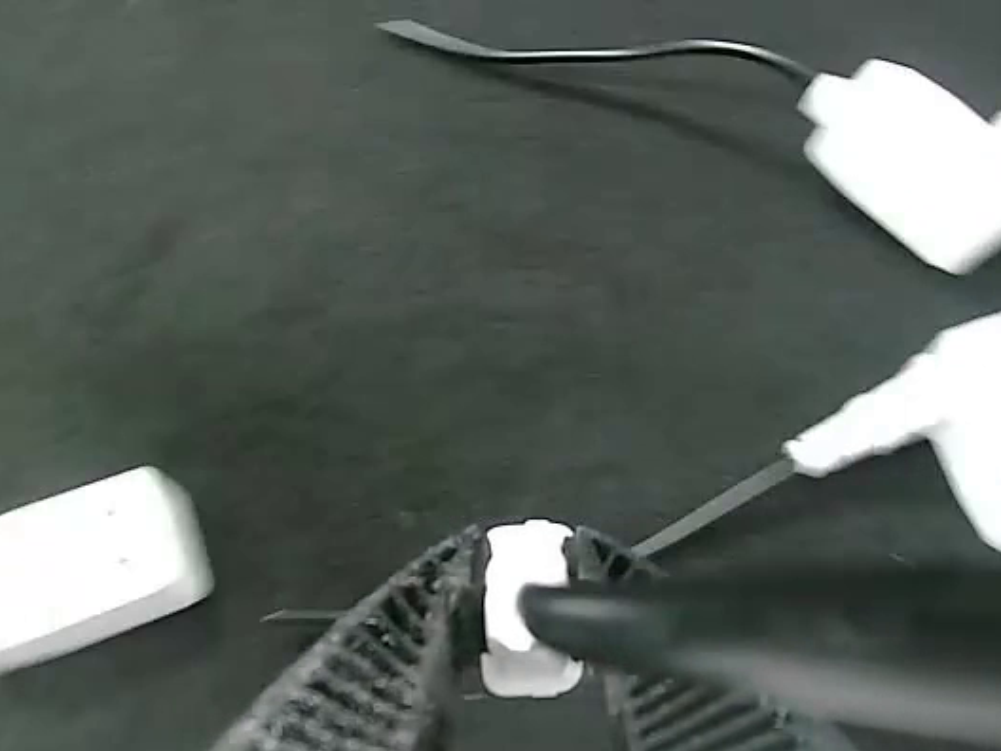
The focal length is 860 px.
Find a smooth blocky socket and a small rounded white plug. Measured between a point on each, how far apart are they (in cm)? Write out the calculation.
Smooth blocky socket: pixel (91, 567), depth ≈ 18.3 cm
Small rounded white plug: pixel (507, 581), depth ≈ 12.1 cm
Gap in the image plane ≈ 9.4 cm
Depth gap = 18.3 - 12.1 = 6.2 cm
Straight-line distance = √(gap in the image plane² + depth gap²) = √(9.4² + 6.2²) = 11.3 cm
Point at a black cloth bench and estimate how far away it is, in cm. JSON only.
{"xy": [277, 285], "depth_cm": 23.0}
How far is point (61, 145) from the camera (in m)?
0.247
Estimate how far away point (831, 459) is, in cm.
19.9
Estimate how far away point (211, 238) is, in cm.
23.5
